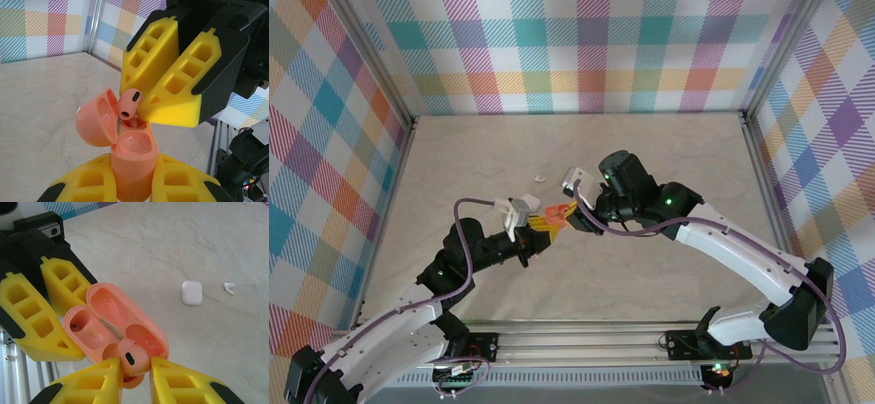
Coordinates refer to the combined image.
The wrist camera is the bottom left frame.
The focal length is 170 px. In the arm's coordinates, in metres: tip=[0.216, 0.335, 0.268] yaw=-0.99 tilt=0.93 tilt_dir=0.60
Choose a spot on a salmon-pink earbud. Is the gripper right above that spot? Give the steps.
Salmon-pink earbud: pixel (134, 356)
Where the gripper would land: (135, 365)
Error right in the image: about 0.000 m
Error up in the image: about 0.004 m
Image right, in the arm's axes = (cos(yaw), sin(yaw)) = (cos(-0.99), sin(-0.99)) = (0.549, -0.836)
Image up, in the arm's axes = (-sin(yaw), cos(yaw)) = (0.836, 0.549)
Move = error right * image right + error up * image up = 0.000 * (0.549, -0.836) + 0.004 * (0.836, 0.549) = (0.003, 0.002) m
Target = tip + move = (0.216, 0.335) + (0.003, 0.002) = (0.219, 0.337) m
Length of the move = sqrt(0.003^2 + 0.002^2) = 0.004 m
Lined up (within 0.02 m)? 0.004 < 0.02, so yes
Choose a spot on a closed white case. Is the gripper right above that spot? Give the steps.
Closed white case: pixel (191, 292)
Where the gripper would land: (135, 365)
Error right in the image: about 0.125 m
Error up in the image: about 0.182 m
Image right, in the arm's axes = (cos(yaw), sin(yaw)) = (cos(-0.99), sin(-0.99)) = (0.549, -0.836)
Image up, in the arm's axes = (-sin(yaw), cos(yaw)) = (0.836, 0.549)
Move = error right * image right + error up * image up = 0.125 * (0.549, -0.836) + 0.182 * (0.836, 0.549) = (0.221, -0.005) m
Target = tip + move = (0.216, 0.335) + (0.221, -0.005) = (0.437, 0.330) m
Length of the move = sqrt(0.221^2 + (-0.005)^2) = 0.221 m
Lined up (within 0.02 m)? 0.221 >= 0.02, so no
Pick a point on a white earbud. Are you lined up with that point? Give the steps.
White earbud: pixel (229, 288)
Where the gripper would land: (135, 365)
Error right in the image: about 0.218 m
Error up in the image: about 0.195 m
Image right, in the arm's axes = (cos(yaw), sin(yaw)) = (cos(-0.99), sin(-0.99)) = (0.549, -0.836)
Image up, in the arm's axes = (-sin(yaw), cos(yaw)) = (0.836, 0.549)
Move = error right * image right + error up * image up = 0.218 * (0.549, -0.836) + 0.195 * (0.836, 0.549) = (0.283, -0.075) m
Target = tip + move = (0.216, 0.335) + (0.283, -0.075) = (0.499, 0.260) m
Length of the move = sqrt(0.283^2 + (-0.075)^2) = 0.293 m
Lined up (within 0.02 m)? 0.293 >= 0.02, so no
